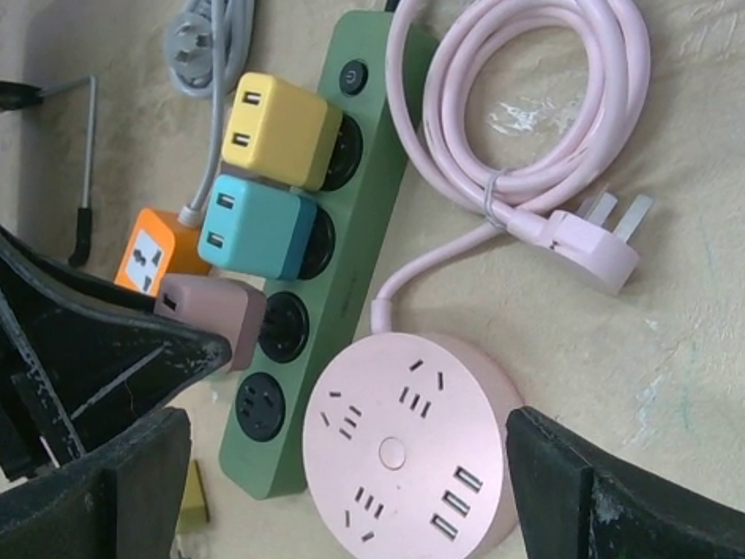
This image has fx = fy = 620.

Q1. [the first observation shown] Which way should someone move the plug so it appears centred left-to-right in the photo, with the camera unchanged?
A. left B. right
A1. B

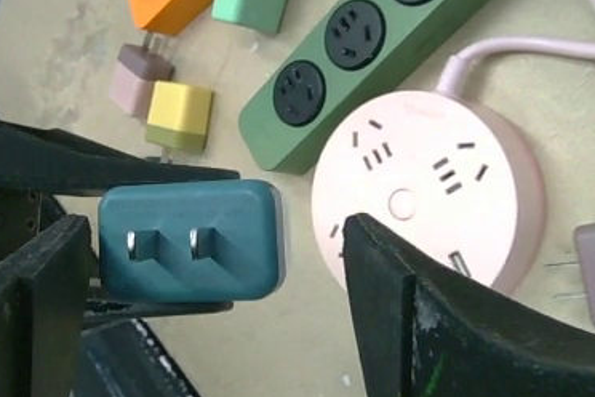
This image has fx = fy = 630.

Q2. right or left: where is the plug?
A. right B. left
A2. B

